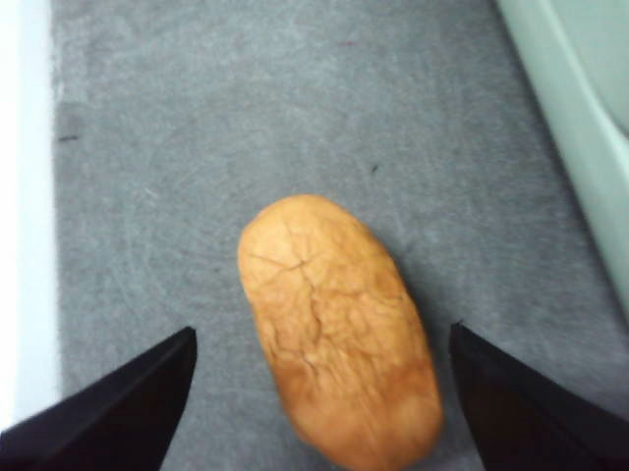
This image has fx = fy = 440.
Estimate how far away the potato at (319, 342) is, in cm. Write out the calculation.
Real span ≈ 4.8 cm
Endpoints: (268, 360), (415, 309)
Span in the image = √((415 − 268)² + (360 − 309)²) = 156 px
Depth = focal length × real span / span in the image = 440 × 4.8 / 156 = 13.5 cm
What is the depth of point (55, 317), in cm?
18.3
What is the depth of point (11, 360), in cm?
17.9
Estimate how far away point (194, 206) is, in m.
0.19
